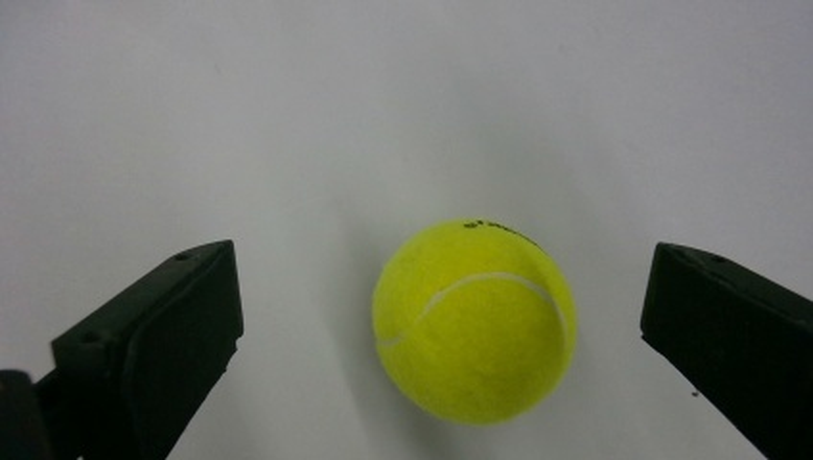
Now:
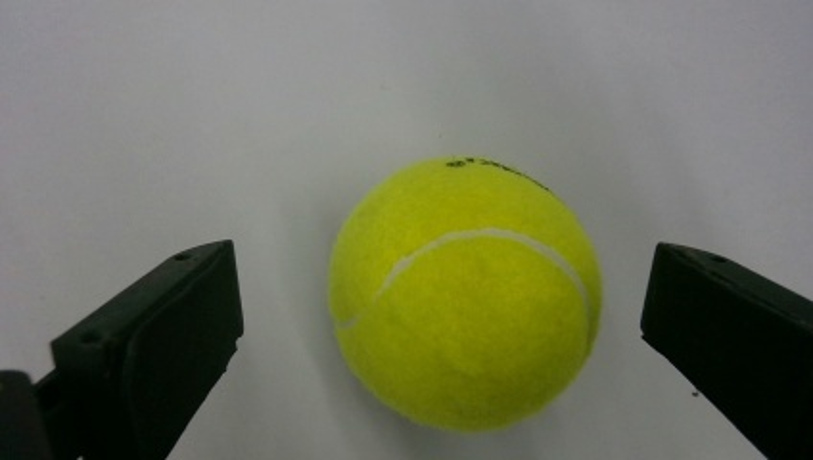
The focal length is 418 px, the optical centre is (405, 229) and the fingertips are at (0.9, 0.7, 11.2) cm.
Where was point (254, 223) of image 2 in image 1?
[293, 263]
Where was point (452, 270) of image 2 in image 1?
[473, 300]
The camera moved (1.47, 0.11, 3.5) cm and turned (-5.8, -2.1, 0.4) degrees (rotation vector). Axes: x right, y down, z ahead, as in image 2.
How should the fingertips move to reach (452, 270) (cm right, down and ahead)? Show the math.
Match in image 1: (473, 300)
Lens distortion: small
With the camera's turn undone = (473, 300) rotated by (5.8, 2.1, -0.4) degrees = (488, 257)
Parallax in x = 488 - 452 = 36 px
Pixels from centre = 488 - 405 = 83 px
Depth = (focal length * move right - pixels from centre * move ahead) / parallax = (418 * 1.47 - 83 * 3.5) / 36 = (614.46 - 290.5) / 36 = 323.96 / 36 = 9.0 cm
Right of the camera = (x - centre x) * depth / focal length = (452 - 405) * 9.0 / 418 = 1.0 cm
Down from the camera = (y - centre y) * depth / focal length = (270 - 229) * 9.0 / 418 = 0.9 cm
Offset = (right, down, depth) - fingertips = (1.0, 0.9, 9.0) - (0.9, 0.7, 11.2) = (0.1, 0.2, -2.2) cm
Would closing now pinch that exact spot? yes
